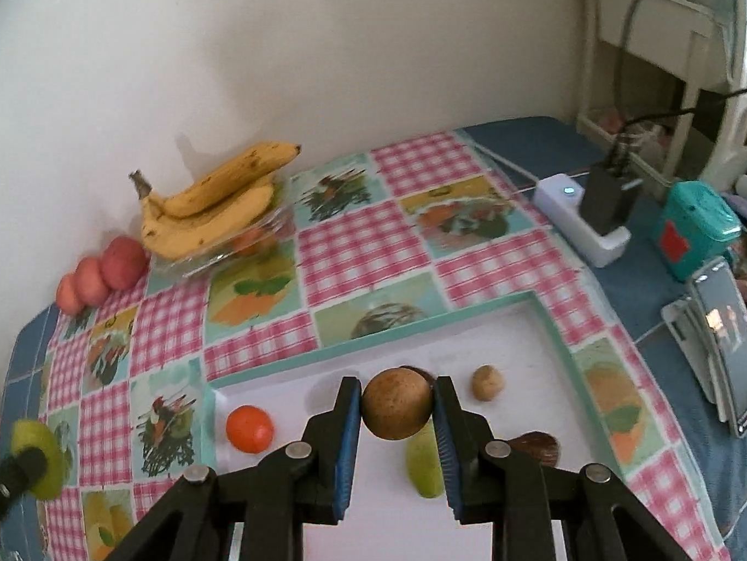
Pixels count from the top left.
First claim: the small brown fruit at pixel (488, 382) is not nearer the camera than the round brown fruit at pixel (396, 402). Second claim: the round brown fruit at pixel (396, 402) is not nearer the camera than the small brown fruit at pixel (488, 382). Which is accurate, the first claim or the second claim?
A) the first claim
B) the second claim
A) the first claim
With view-space z negative in front of the camera, would the round brown fruit at pixel (396, 402) or the white charger have a z of greater magnitude? Pick the white charger or the round brown fruit at pixel (396, 402).
A) the white charger
B) the round brown fruit
A) the white charger
If the image is rotated 180 degrees, which side of the round brown fruit at pixel (396, 402) does the white charger end up on: right or left?
A) right
B) left
B) left
Which word wrongly describes where the white charger is relative to the round brown fruit at pixel (396, 402), right or left?
A) left
B) right
A) left
Taking x to grow rightward, would the offset dx = x_object - x_centre for the tray at pixel (535, 348) be positive or negative?
A) negative
B) positive
B) positive
